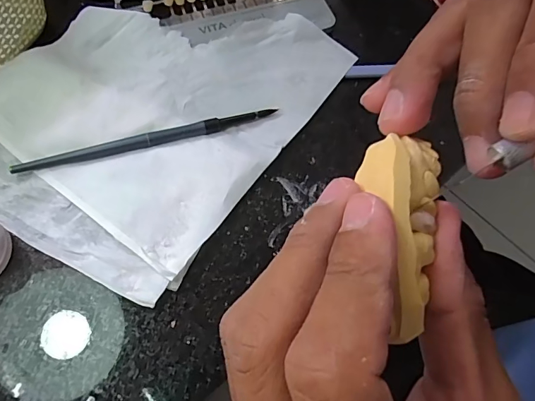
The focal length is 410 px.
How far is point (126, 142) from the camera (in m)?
0.251
